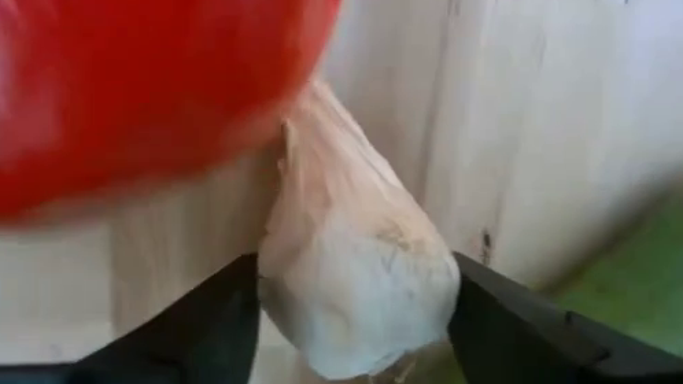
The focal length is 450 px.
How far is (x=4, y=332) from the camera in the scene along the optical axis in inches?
3.76

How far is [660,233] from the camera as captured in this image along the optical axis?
0.131m

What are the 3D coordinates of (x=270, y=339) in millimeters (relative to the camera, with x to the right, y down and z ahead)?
(-19, 40, 119)

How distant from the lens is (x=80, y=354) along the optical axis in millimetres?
103

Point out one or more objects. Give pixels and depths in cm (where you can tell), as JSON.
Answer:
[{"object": "papery white garlic bulb", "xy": [357, 268], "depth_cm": 8.4}, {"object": "glossy red tomato", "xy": [85, 74]}]

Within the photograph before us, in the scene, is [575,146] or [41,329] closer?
[41,329]

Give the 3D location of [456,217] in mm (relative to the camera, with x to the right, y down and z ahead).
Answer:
(32, 7, 127)

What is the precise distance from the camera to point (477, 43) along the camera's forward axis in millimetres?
115

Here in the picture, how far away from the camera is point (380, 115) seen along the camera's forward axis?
0.111 meters

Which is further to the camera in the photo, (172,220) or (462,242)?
(462,242)

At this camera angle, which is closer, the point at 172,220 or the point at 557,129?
the point at 172,220

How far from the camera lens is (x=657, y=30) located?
132 mm

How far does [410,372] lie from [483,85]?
0.086 m

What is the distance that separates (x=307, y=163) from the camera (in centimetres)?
9.0

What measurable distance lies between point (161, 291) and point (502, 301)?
0.077 metres

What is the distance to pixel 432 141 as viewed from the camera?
11.8 centimetres

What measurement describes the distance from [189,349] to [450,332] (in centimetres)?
6.0

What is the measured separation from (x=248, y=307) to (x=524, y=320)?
0.166ft
